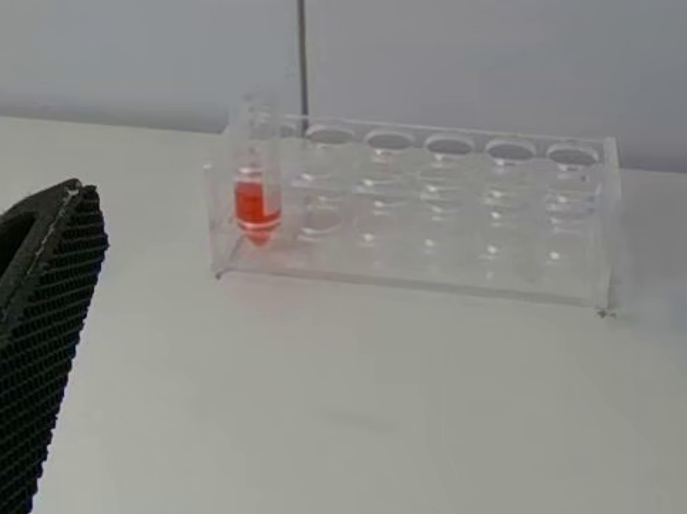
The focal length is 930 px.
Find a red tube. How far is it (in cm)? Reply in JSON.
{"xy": [257, 198], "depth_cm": 54.4}
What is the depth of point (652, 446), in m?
0.452
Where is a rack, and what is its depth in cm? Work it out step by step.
Pixel: (415, 208)
Endpoints: (205, 185), (618, 226)
Apparent size = sqrt((618 - 205)^2 + (226 - 185)^2) = 415 px
True size: about 25.4 cm
Depth = focal length * true size / apparent size = 930 * 25.4 / 415 = 56.9 cm
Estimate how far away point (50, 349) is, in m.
0.107
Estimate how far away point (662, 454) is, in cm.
44.7
